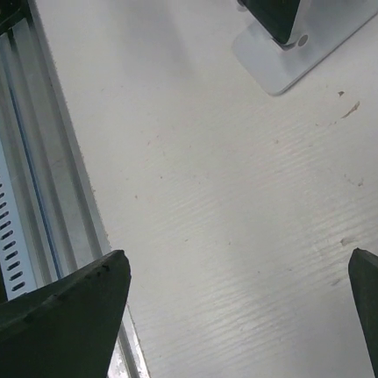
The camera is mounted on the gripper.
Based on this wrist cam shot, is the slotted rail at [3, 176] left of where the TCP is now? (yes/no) yes
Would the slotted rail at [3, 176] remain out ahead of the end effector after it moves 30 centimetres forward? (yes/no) no
